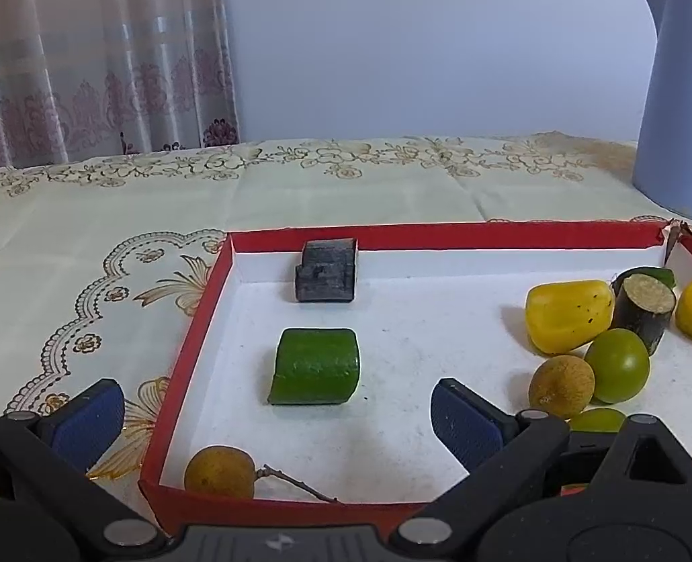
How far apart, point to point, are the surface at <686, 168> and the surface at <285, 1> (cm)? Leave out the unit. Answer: 100.5
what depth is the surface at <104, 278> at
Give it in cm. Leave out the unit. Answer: 32.4
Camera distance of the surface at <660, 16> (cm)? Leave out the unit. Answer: 39.0
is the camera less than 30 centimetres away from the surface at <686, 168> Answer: No.
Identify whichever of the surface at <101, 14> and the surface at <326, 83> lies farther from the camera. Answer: surface at <326, 83>
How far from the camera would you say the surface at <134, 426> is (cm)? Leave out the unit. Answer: 21.2
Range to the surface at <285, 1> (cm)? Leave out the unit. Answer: 108.3
